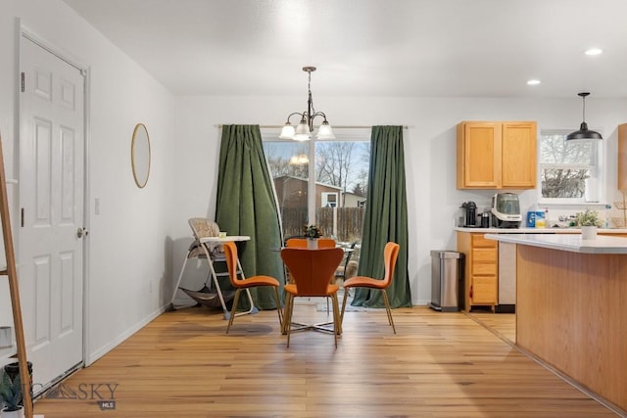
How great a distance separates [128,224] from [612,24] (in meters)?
4.21

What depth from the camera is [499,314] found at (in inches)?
233

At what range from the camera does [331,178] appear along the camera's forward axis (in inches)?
264

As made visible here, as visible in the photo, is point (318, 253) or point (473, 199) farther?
point (473, 199)

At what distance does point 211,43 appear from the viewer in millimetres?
4434

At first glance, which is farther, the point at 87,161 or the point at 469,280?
the point at 469,280

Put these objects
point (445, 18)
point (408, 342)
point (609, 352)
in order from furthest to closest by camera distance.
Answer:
point (408, 342)
point (445, 18)
point (609, 352)

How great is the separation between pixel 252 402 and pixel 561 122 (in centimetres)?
523

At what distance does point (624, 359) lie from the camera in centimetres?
299

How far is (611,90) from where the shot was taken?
6.06 m

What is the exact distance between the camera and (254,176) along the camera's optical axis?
634 cm

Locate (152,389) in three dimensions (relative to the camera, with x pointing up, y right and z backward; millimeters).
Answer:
(-1134, -1014, -3379)

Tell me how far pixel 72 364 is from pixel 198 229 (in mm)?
2393

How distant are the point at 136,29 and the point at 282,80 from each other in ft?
6.12

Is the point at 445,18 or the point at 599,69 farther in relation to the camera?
the point at 599,69

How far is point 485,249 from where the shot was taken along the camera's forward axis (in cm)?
596

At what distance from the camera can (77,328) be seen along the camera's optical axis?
12.4 ft

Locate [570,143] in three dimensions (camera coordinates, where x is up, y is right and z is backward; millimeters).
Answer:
(791, 3098, -6469)

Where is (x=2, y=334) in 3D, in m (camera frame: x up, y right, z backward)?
(-0.55, -1.36, -2.35)

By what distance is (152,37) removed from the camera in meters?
4.28

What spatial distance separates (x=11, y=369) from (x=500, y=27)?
383cm

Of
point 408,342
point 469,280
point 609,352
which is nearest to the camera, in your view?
point 609,352

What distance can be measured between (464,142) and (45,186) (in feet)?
14.8
